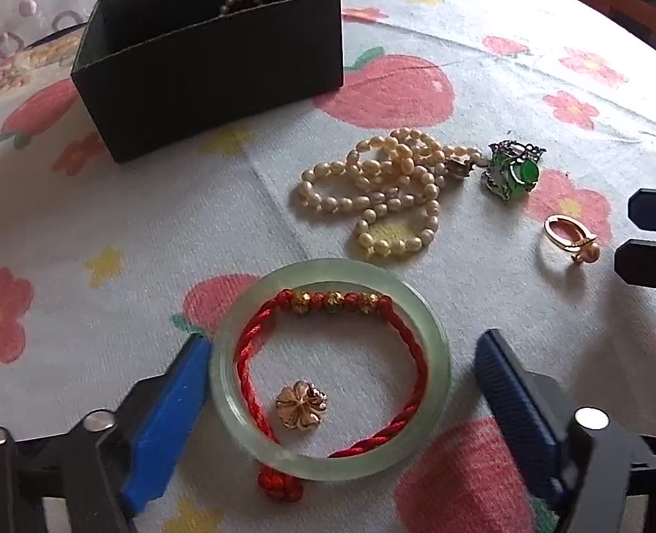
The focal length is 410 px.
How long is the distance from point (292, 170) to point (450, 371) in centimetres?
10.5

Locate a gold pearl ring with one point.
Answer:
[572,239]

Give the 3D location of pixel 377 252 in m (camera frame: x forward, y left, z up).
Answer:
(0.144, -0.018, 0.005)

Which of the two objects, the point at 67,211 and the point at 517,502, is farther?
the point at 67,211

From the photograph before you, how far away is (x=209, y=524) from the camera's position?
9.8cm

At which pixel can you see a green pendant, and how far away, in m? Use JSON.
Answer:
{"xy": [515, 171], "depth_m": 0.154}

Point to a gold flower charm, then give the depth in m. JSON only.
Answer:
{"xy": [302, 403], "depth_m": 0.113}

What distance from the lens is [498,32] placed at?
24.2 cm

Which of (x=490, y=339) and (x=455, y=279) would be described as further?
(x=455, y=279)

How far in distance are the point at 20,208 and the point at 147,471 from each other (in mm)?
181

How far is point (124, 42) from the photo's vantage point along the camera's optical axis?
8.81 inches

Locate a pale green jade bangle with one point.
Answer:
[241, 330]

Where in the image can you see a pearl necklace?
(386,185)

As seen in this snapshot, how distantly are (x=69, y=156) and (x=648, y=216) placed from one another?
291 millimetres

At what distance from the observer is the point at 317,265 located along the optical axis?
0.138m

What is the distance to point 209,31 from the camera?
0.148 meters

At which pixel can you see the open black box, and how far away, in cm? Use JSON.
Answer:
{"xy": [214, 59], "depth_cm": 16.0}

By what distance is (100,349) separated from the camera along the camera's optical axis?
130 mm

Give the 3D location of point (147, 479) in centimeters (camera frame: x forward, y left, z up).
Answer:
(7.1, 3.8, -4.5)

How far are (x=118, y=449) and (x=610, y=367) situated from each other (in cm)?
14.6

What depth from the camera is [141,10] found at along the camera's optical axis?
0.216 m

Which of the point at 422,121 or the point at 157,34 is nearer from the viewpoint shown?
the point at 422,121

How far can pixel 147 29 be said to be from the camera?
0.227m
